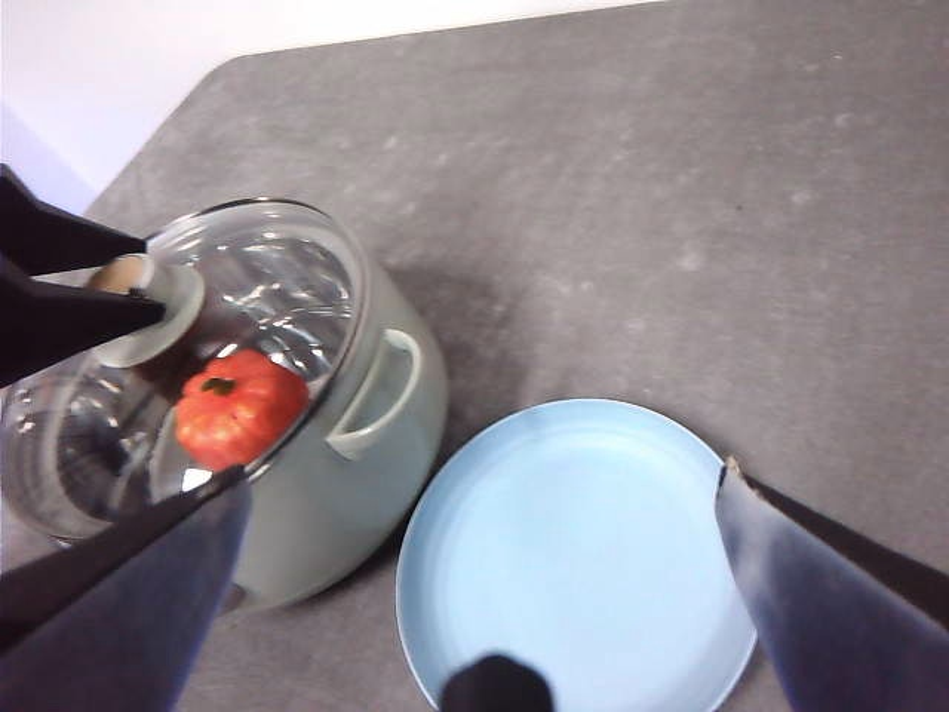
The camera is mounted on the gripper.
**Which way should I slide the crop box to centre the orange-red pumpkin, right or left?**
left

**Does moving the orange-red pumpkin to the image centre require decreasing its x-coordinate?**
no

